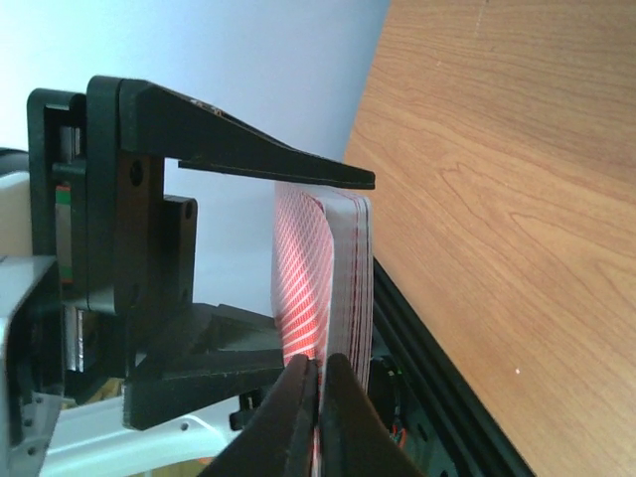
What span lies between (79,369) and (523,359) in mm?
241

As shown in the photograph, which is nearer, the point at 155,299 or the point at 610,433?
the point at 155,299

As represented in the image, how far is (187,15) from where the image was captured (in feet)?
1.380

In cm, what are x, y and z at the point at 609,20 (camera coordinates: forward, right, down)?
(21.0, 15.8, -11.8)

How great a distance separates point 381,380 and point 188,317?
0.789 feet

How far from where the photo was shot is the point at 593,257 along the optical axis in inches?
8.22

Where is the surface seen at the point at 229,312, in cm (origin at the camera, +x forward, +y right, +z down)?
(17.3, -4.0, 3.3)

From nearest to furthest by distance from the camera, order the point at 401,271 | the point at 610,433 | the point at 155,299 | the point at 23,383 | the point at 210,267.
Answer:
the point at 23,383 → the point at 155,299 → the point at 610,433 → the point at 401,271 → the point at 210,267

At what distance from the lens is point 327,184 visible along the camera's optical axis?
12.6 centimetres

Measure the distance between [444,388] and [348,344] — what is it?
24.9 cm

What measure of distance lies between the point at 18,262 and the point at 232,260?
0.526 metres

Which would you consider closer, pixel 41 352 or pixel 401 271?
pixel 41 352

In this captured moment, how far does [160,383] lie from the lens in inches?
4.92

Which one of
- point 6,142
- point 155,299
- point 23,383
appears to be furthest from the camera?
point 6,142

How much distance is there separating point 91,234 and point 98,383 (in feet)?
0.183

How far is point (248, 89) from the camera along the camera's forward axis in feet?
1.571

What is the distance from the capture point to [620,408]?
192mm

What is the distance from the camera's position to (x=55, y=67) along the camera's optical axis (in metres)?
0.411

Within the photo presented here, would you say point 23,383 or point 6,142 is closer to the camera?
point 23,383

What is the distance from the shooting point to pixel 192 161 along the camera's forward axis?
0.370 feet

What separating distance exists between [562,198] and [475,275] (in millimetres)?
84

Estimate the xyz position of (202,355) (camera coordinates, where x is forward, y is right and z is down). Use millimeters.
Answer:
(139, -42, 42)

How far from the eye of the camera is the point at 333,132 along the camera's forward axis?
54.0 centimetres
